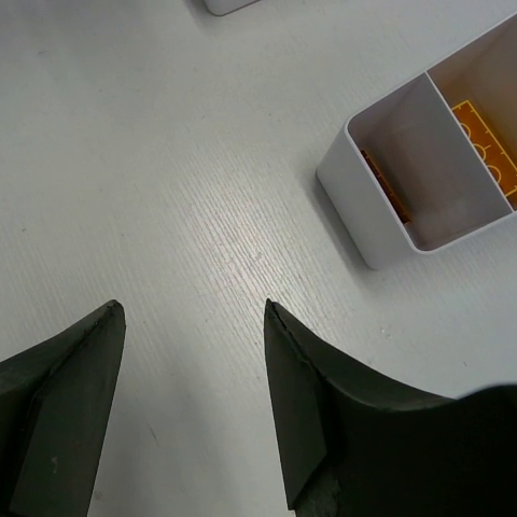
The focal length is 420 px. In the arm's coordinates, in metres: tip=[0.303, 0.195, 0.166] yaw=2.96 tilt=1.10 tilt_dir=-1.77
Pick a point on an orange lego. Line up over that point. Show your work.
Orange lego: pixel (502, 166)
Going straight down, the gripper lands at: (193, 333)
Offset right in the image ~ 0.187 m
Offset up in the image ~ 0.099 m
Image right, in the arm's axes = (cos(yaw), sin(yaw)) = (cos(2.96), sin(2.96)) = (-0.984, 0.181)
Image up, in the arm's axes = (-sin(yaw), cos(yaw)) = (-0.181, -0.984)
Move = offset right * image right + offset up * image up = 0.187 * (-0.984, 0.181) + 0.099 * (-0.181, -0.984) = (-0.202, -0.064) m
New position = tip + move = (0.303, 0.195) + (-0.202, -0.064) = (0.101, 0.131) m
Distance to move = sqrt((-0.202)**2 + (-0.064)**2) = 0.212 m
Lined up before moving (within 0.02 m)? 0.212 >= 0.02, so no
